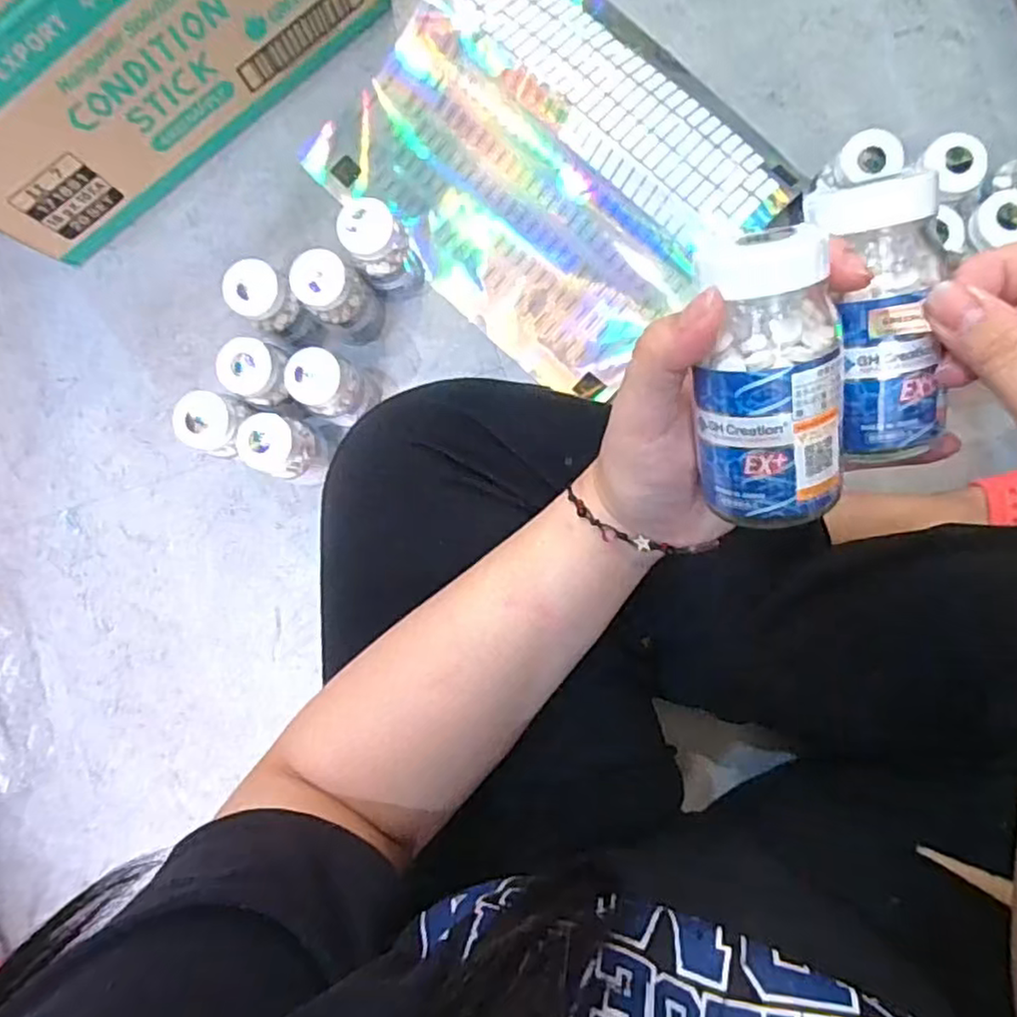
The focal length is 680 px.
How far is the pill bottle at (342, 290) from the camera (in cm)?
54.1
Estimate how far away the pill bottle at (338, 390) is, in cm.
54.6
